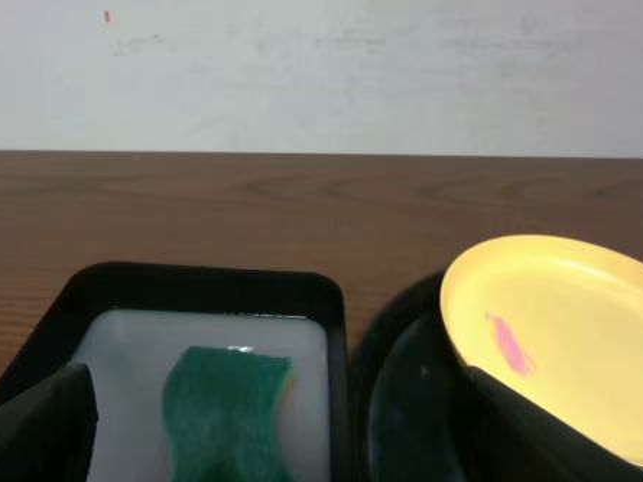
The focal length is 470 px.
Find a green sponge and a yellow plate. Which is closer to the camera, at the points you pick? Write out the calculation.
Green sponge: at (227, 383), depth ≈ 25.8 cm
Yellow plate: at (570, 319), depth ≈ 33.1 cm
Depths: 25.8 < 33.1
Answer: green sponge
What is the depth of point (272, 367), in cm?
26.9
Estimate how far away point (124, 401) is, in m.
0.282
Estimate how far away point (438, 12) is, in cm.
52.7
